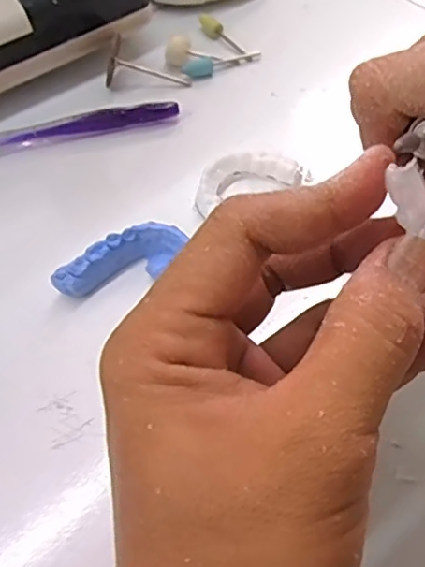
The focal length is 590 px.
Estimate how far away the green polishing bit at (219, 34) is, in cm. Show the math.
Edges: (202, 14), (242, 54)
True span ≈ 3.5 cm
Span in the image = √((242 - 202)² + (54 - 14)²) = 57 px
Distance from the camera = focal length · true span / span in the image = 590 · 3.5 / 57 = 36.2 cm
